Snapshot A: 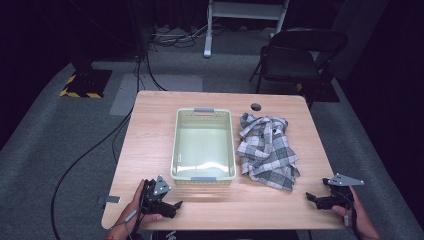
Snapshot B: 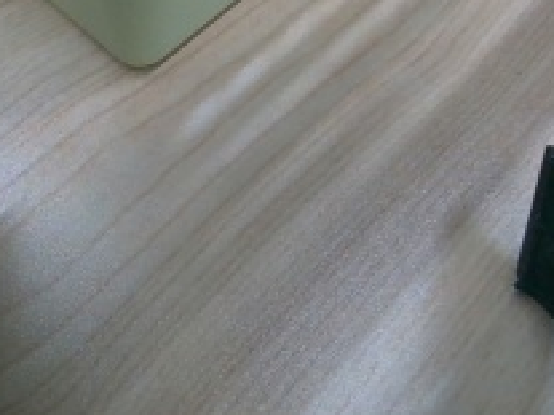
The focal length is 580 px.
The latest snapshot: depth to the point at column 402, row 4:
0.132 meters
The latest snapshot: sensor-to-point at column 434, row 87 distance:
0.125 meters
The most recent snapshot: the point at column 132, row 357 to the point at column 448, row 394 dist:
0.054 meters
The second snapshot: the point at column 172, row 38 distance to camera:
0.114 meters
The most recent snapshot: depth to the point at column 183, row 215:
0.109 meters
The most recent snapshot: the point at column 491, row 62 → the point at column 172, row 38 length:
0.068 meters
